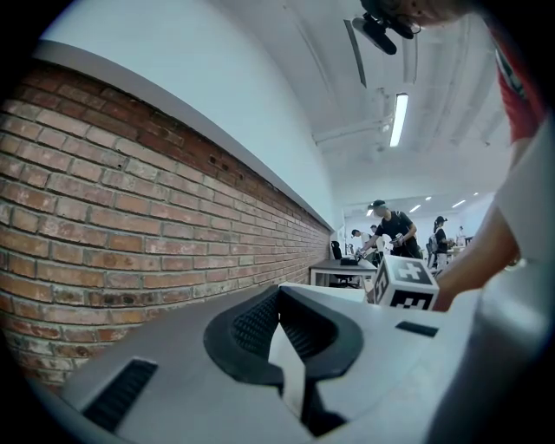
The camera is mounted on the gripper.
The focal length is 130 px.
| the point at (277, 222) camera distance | 103 cm. |
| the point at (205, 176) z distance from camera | 53 cm. |
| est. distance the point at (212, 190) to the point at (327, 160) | 325 cm. |
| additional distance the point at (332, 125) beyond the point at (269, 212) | 113 cm. |
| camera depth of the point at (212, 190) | 55 cm. |
